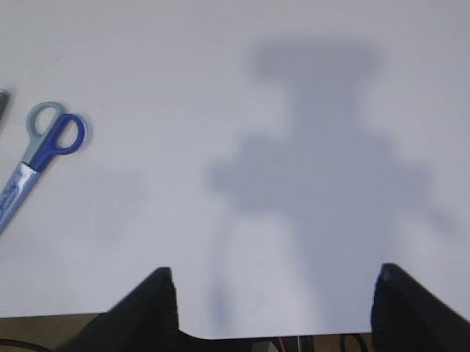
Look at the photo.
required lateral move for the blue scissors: left
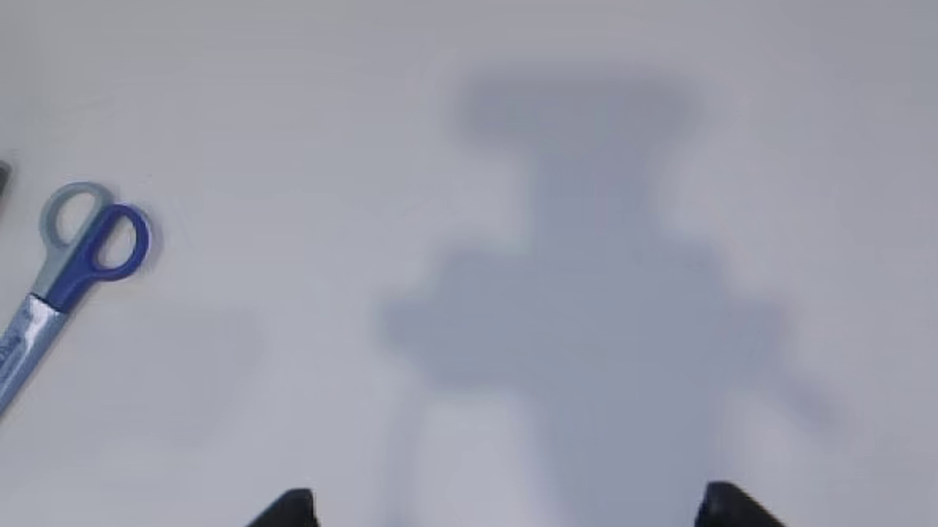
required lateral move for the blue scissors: left
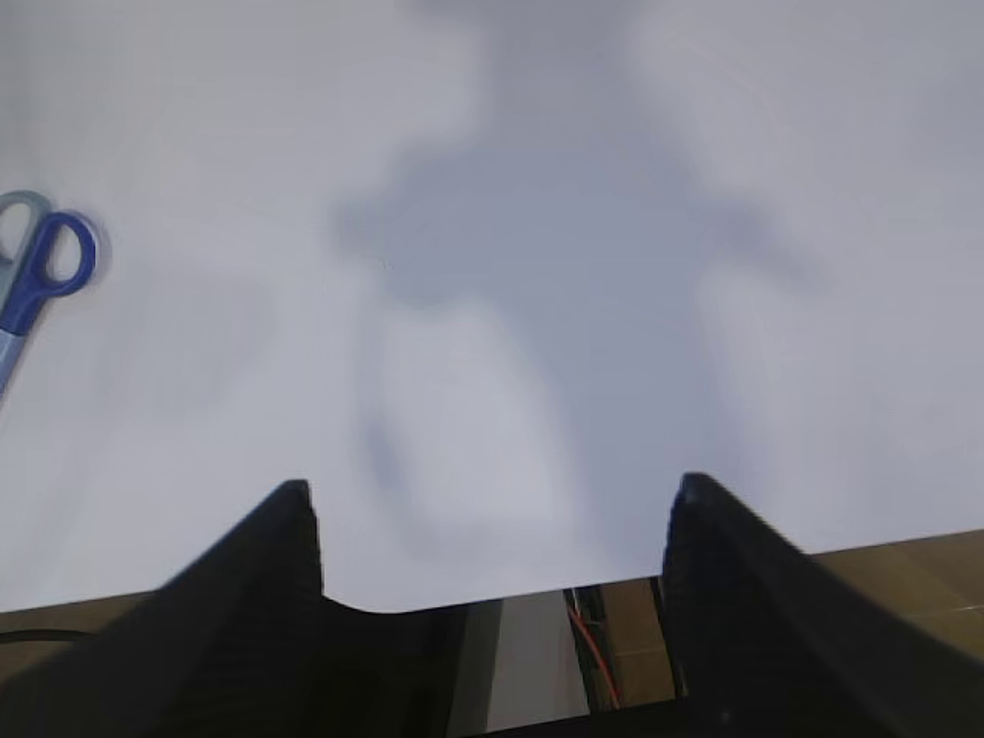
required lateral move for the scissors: left
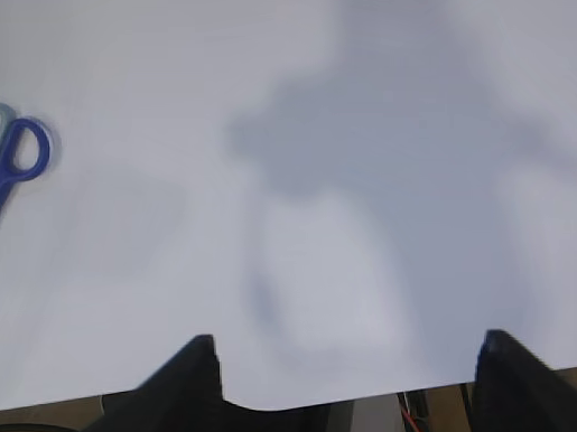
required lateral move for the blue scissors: left
